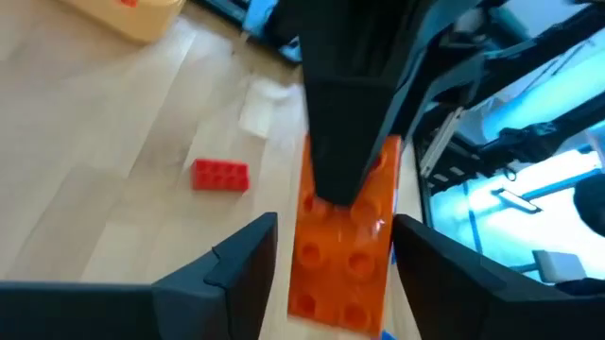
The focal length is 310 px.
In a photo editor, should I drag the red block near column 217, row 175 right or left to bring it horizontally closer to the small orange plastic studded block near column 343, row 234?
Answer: right
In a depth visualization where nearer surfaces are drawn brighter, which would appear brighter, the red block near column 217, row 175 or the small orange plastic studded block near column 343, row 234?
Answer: the small orange plastic studded block
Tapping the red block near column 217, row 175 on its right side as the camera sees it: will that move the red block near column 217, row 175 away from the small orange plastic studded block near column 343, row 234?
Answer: yes
